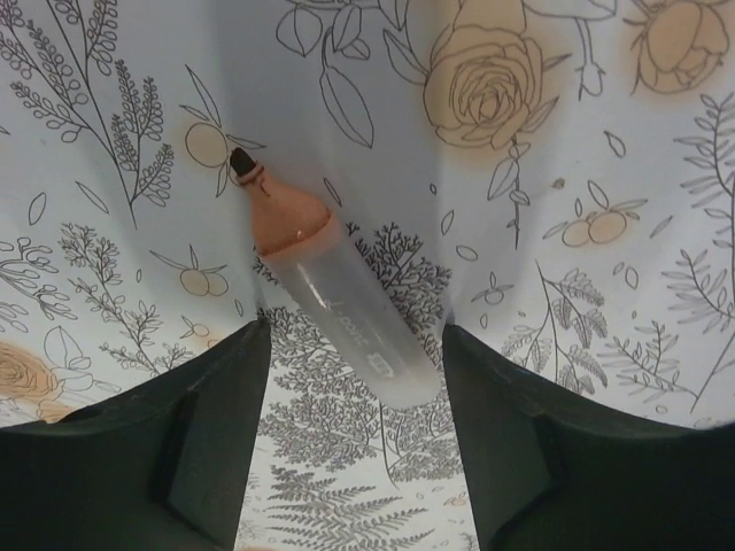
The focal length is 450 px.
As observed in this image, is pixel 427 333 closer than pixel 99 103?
No

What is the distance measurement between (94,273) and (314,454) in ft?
0.407

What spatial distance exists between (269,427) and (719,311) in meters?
0.171

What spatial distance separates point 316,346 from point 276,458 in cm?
8.7

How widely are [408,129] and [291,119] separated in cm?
2.8

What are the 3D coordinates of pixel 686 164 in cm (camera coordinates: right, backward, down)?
(8.0, -10.8, -2.8)

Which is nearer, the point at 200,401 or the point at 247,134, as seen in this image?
the point at 200,401

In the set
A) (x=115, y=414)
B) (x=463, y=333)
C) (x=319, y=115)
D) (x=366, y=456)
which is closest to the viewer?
(x=115, y=414)

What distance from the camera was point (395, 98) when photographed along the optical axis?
0.102 m

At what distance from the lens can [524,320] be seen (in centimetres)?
14.5

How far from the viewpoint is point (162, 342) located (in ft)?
0.533

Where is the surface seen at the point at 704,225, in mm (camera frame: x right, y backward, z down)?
(92, -119, -14)

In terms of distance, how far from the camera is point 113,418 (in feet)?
0.238

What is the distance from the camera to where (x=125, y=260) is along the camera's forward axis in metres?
0.138

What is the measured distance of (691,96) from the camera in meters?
0.098

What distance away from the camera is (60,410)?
198 millimetres

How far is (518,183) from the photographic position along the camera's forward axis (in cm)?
11.4
